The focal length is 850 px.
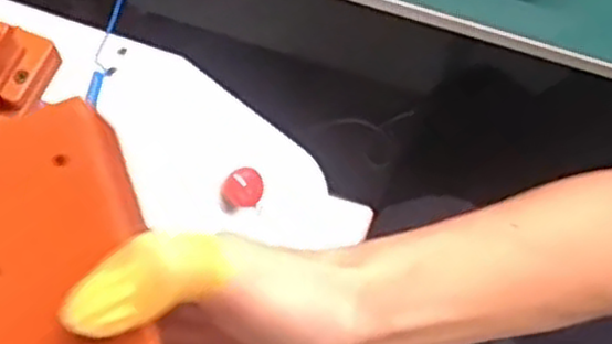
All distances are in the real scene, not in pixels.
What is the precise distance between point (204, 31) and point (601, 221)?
1000 mm

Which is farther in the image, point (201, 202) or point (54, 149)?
point (201, 202)

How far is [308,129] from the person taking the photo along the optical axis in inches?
55.66

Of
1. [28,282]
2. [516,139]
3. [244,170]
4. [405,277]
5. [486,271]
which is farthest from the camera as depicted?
[516,139]

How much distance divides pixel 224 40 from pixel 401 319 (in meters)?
1.045

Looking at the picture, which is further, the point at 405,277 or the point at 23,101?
the point at 23,101

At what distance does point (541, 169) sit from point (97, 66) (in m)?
0.545

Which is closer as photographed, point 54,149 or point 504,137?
point 54,149

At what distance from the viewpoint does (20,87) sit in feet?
1.431

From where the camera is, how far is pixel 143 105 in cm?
60.5

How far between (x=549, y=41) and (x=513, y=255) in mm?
271

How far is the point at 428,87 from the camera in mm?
1197

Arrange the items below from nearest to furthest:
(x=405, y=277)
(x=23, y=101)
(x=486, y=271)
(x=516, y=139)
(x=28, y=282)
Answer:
(x=28, y=282) → (x=405, y=277) → (x=486, y=271) → (x=23, y=101) → (x=516, y=139)

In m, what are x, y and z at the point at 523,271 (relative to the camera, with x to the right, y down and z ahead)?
(0.096, 0.044, 0.375)

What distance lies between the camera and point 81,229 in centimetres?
25.8

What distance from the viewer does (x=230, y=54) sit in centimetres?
135.2

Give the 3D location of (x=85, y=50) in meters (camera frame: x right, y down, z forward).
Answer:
(-0.151, -0.084, 0.589)

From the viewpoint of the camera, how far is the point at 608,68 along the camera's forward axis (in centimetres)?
59.3

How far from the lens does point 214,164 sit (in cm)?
62.5

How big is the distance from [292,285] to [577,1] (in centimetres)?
41.1

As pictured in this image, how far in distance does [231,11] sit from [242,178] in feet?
2.319

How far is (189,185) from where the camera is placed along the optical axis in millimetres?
618

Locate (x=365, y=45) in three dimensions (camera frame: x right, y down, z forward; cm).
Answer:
(8.4, -18.0, 120.0)
